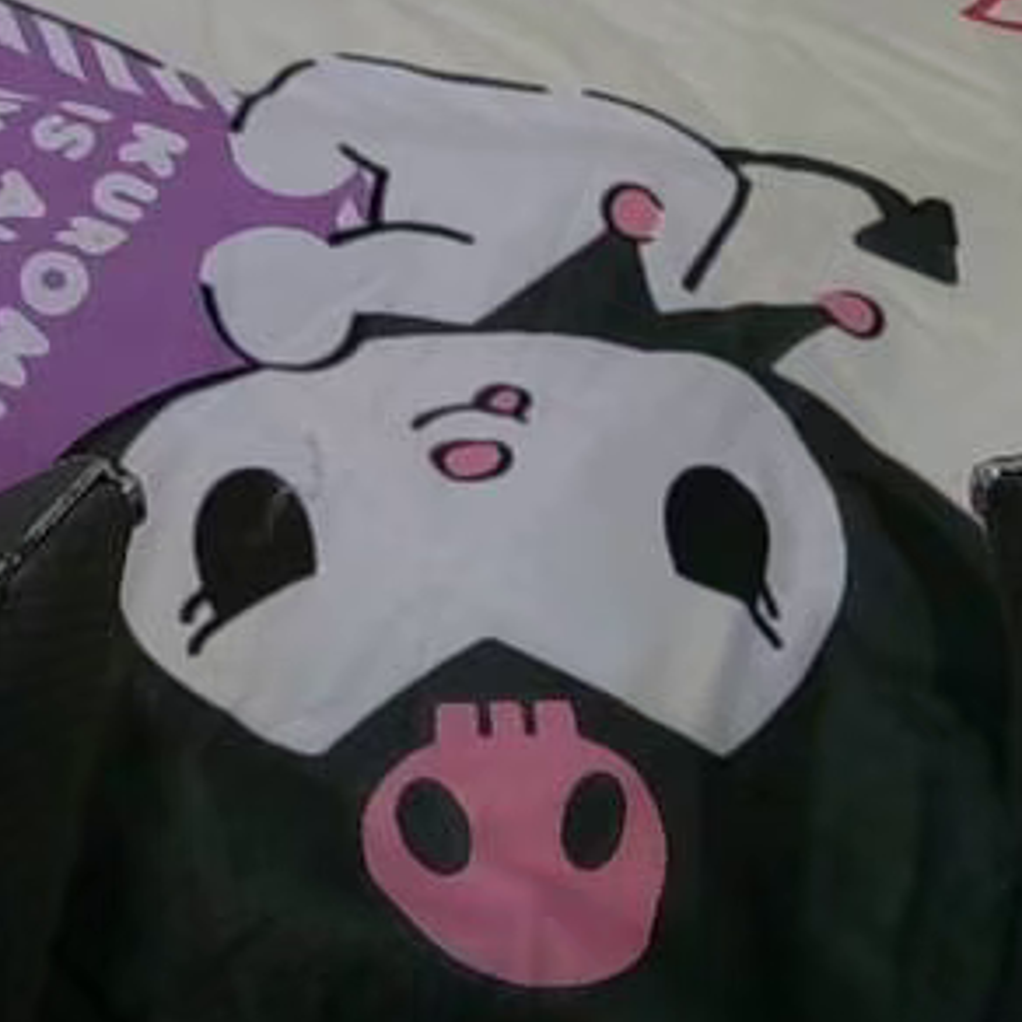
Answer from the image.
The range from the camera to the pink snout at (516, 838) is 6.7 in.
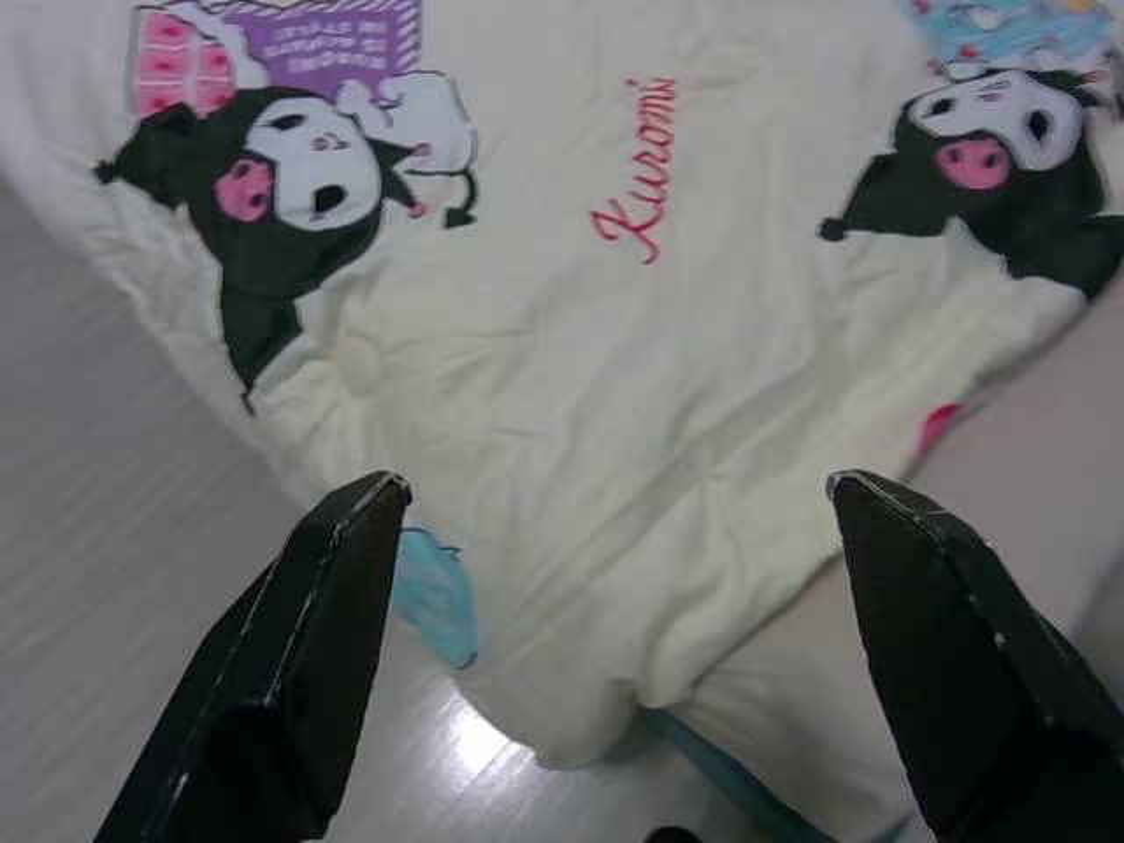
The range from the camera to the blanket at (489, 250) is 16.5 in.
